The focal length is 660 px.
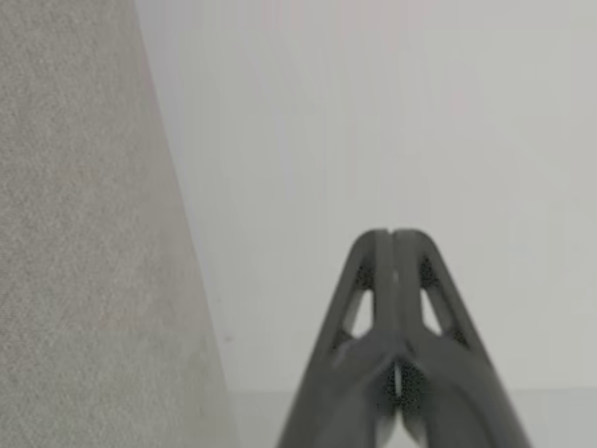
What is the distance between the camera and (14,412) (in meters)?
0.267

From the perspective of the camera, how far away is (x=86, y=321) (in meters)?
0.320

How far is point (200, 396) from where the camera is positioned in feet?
1.667

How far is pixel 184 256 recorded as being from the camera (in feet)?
1.532

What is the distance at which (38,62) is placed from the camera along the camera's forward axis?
0.906ft

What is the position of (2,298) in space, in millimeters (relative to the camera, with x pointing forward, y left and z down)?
(258, 104, 26)

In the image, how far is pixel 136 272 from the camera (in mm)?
378

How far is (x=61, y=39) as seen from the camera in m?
0.295

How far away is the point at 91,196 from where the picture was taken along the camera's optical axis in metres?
0.325

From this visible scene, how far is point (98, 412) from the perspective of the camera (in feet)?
1.096
